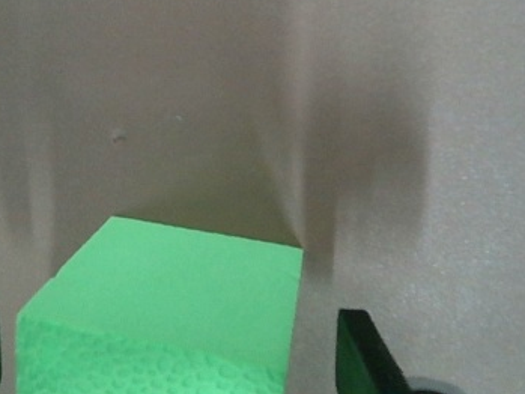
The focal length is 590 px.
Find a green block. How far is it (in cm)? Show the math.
Location: (155, 343)
Edge pixels: (16, 349), (287, 355)
Size in the image = √((287 - 16)² + (355 - 349)²) = 271 px
Actual size ≈ 5.7 cm
Depth = focal length × actual size / size in the image = 590 × 5.7 / 271 = 12.4 cm
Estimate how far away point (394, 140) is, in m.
0.16
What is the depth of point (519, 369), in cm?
16.9
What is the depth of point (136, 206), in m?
0.18
